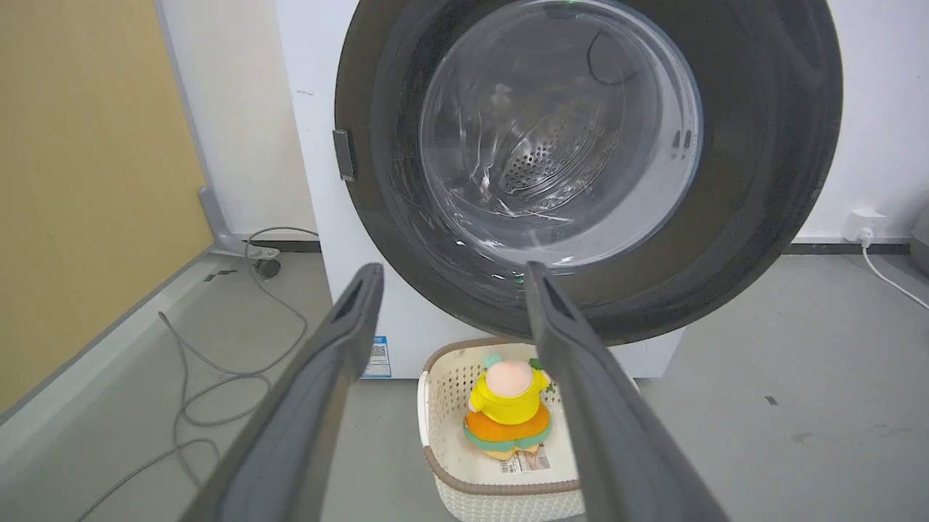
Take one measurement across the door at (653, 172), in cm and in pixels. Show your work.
True span ≈ 49.5 cm
Edge pixels: (340, 172), (828, 172)
Apparent span = 828 - 340 = 488 px
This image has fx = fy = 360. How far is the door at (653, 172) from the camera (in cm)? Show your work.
Distance from the camera = focal length × true span / apparent span = 360 × 49.5 / 488 = 36.5 cm
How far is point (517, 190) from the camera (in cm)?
53.8
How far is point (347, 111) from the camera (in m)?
0.41
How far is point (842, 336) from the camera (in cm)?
82.0
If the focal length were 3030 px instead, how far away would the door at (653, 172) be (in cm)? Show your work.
Distance from the camera = focal length × true span / apparent span = 3030 × 49.5 / 488 = 307.3 cm
